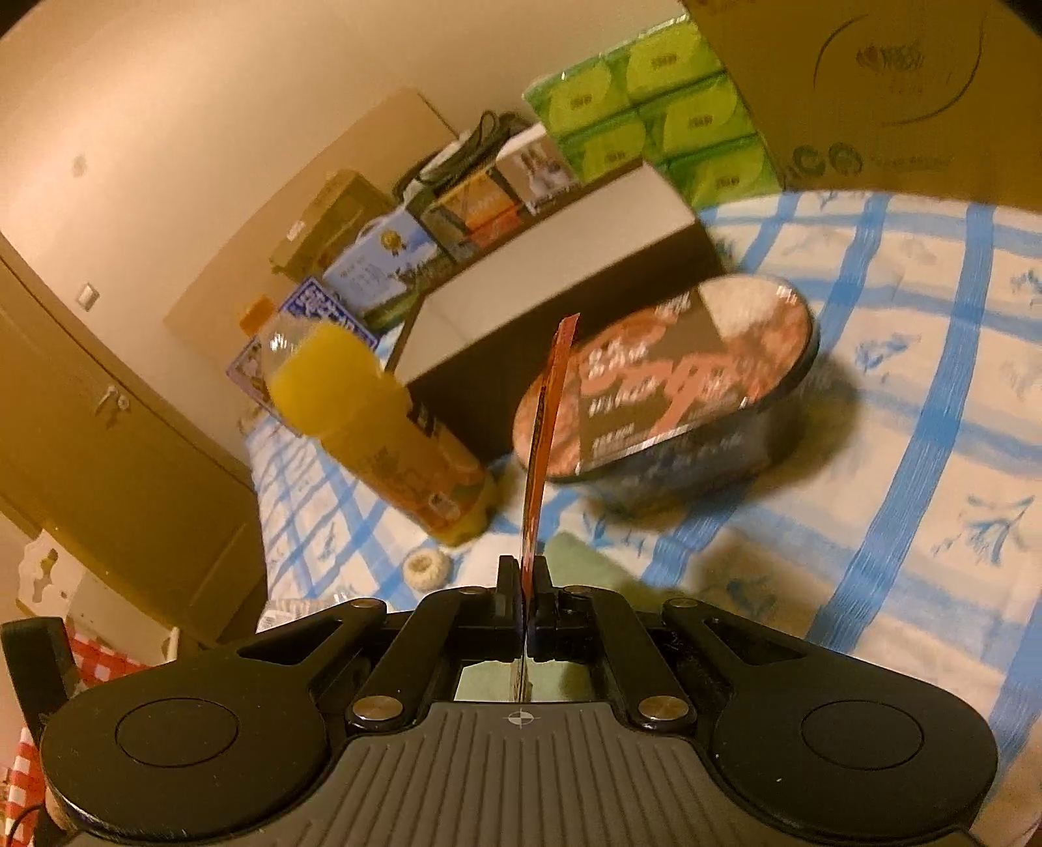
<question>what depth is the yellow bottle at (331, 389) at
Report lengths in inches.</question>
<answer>~13.5 inches</answer>
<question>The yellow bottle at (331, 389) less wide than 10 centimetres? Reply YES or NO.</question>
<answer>YES</answer>
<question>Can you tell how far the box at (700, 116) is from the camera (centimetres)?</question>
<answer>~44.8 centimetres</answer>
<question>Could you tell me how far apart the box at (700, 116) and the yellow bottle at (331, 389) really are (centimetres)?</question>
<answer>~50.9 centimetres</answer>
